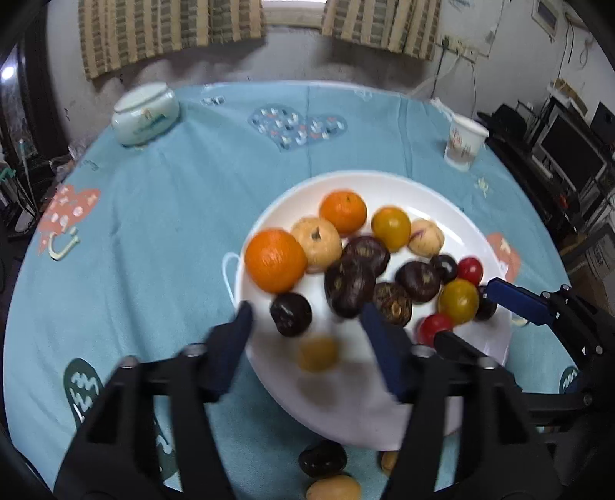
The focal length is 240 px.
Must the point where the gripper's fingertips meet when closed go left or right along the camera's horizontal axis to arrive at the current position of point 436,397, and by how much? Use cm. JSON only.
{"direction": "right", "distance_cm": 3.9}

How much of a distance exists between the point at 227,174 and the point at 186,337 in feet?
0.635

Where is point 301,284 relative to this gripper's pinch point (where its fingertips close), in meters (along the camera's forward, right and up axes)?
(0.062, -0.005, 0.002)

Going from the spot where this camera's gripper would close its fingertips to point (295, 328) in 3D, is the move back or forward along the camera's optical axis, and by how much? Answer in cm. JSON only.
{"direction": "forward", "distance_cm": 2.4}

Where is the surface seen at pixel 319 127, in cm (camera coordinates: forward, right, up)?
(35.6, 1.9, 19.2)

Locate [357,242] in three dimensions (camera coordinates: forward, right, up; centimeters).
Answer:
(19.7, 4.2, 0.1)

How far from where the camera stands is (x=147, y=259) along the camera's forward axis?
0.195 m

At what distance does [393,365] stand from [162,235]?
0.234 metres

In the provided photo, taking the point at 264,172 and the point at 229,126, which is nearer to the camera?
the point at 264,172

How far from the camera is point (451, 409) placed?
124mm

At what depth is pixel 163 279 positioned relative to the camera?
18.7 centimetres

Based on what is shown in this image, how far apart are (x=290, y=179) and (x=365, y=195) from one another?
9.2cm

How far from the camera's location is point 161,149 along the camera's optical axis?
11.70 inches

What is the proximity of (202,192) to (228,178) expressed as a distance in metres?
0.037

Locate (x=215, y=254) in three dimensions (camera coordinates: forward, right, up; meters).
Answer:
(0.208, -0.085, -0.010)

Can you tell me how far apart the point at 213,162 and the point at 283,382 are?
267mm

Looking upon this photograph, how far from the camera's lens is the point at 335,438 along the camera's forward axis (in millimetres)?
106

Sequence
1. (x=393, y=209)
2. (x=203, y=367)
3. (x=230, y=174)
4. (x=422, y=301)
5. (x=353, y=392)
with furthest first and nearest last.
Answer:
1. (x=230, y=174)
2. (x=393, y=209)
3. (x=422, y=301)
4. (x=353, y=392)
5. (x=203, y=367)

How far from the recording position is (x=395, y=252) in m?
0.211

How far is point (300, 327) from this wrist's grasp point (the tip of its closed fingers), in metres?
0.035

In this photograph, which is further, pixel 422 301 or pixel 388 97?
pixel 388 97

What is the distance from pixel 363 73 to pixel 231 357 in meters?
1.102

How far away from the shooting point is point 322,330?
0.568 ft

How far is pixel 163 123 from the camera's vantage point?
31.4 cm

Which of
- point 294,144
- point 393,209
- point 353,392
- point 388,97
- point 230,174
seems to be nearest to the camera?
point 353,392

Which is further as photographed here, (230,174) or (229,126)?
(229,126)

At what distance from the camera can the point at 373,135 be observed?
1.159ft
